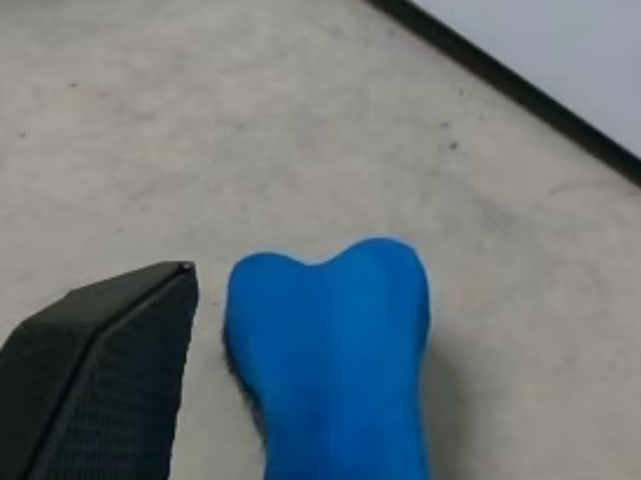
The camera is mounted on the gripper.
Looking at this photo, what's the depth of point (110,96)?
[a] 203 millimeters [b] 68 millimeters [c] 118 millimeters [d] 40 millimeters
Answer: [a]
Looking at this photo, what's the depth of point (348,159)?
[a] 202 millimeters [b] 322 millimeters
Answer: [a]
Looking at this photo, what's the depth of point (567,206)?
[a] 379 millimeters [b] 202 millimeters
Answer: [b]
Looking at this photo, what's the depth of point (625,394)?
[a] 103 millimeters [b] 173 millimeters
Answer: [b]
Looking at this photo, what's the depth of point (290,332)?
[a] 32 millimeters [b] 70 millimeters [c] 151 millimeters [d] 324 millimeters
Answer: [c]
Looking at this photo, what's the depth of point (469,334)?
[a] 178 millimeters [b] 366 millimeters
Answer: [a]
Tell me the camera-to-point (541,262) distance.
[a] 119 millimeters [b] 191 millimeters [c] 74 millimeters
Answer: [b]
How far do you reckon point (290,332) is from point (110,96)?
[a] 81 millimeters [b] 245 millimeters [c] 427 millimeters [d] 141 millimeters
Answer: [a]
